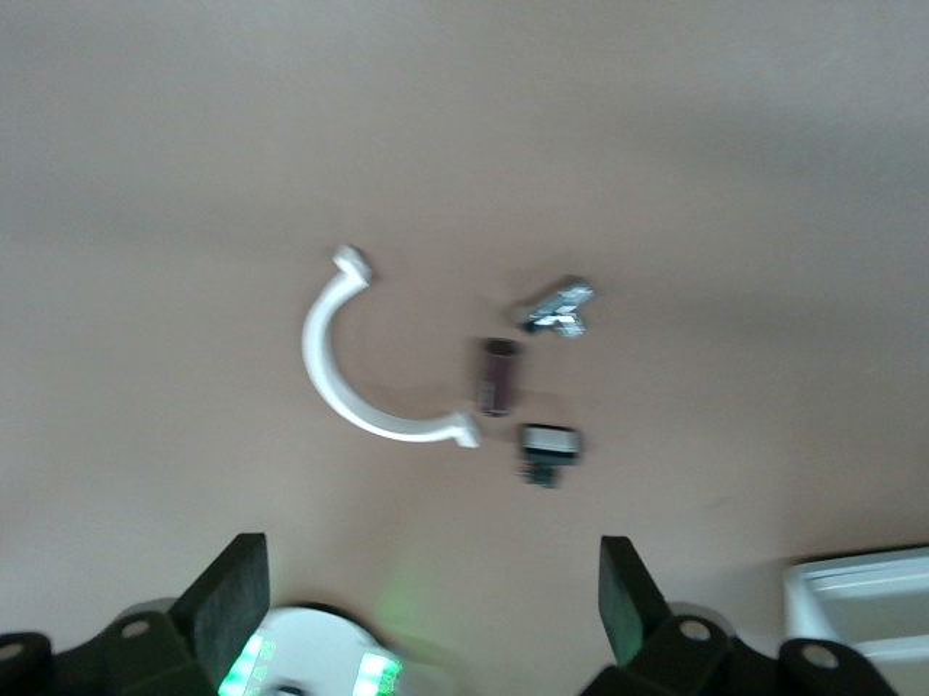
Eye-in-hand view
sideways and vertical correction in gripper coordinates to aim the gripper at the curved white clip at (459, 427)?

The alignment correction needed for the curved white clip at (459, 427) in the gripper's own frame is 0.1 centimeters to the right and 2.9 centimeters down.

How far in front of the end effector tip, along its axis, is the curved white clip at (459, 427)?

The curved white clip at (459, 427) is 32.2 centimeters ahead.

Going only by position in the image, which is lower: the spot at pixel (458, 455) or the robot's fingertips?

In the image, the robot's fingertips appear lower than the spot at pixel (458, 455).

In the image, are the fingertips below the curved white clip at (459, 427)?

Yes.

